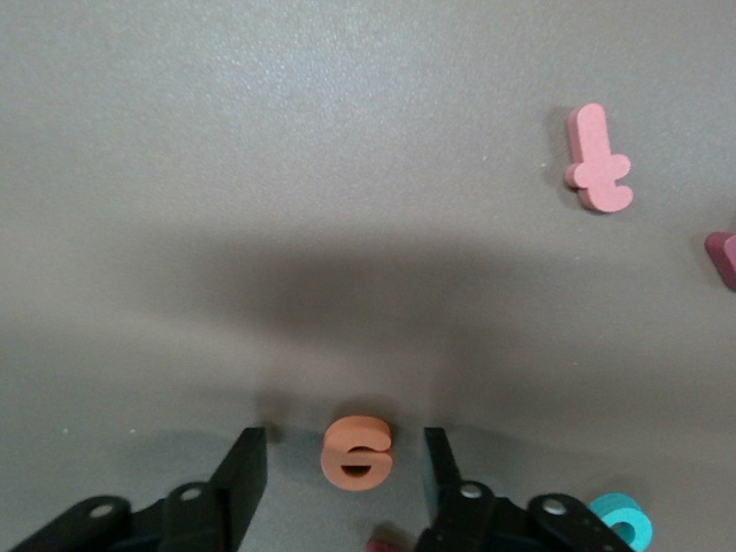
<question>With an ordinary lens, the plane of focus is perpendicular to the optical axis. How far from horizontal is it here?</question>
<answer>14°</answer>
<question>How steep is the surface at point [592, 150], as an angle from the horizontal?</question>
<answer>4°</answer>
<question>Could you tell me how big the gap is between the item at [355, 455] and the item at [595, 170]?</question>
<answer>95 millimetres</answer>
